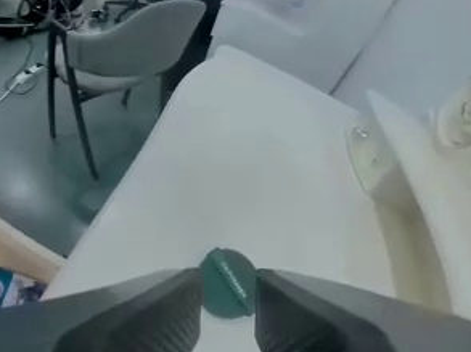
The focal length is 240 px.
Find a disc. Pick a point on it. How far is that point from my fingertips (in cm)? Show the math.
Where the fingertips would meet: at (210, 264), depth ≈ 10.7 cm
Disc: at (232, 280), depth ≈ 17.0 cm
Forward = object depth - fingertip depth = 17.0 - 10.7 = 6.3 cm
Right of the fingertips ≈ 1.2 cm
Down from the fingertips ≈ 4.4 cm
Total distance = √(forward² + right² + down²) = √(6.3² + 1.2² + 4.4²) = 7.8 cm
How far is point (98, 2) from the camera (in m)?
2.328
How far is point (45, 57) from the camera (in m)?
1.405
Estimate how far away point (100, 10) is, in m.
2.016
